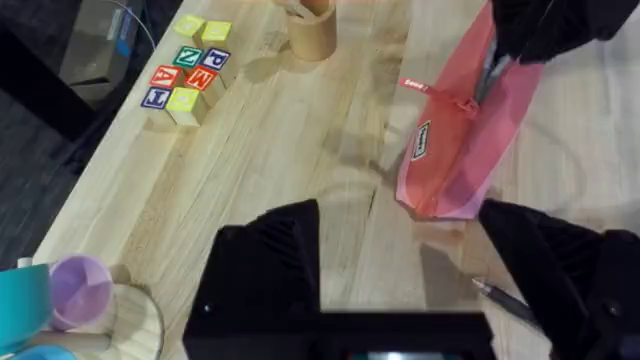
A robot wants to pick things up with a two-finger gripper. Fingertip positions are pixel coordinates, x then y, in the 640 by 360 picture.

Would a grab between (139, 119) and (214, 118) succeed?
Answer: Yes

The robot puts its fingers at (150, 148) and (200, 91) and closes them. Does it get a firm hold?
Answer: No

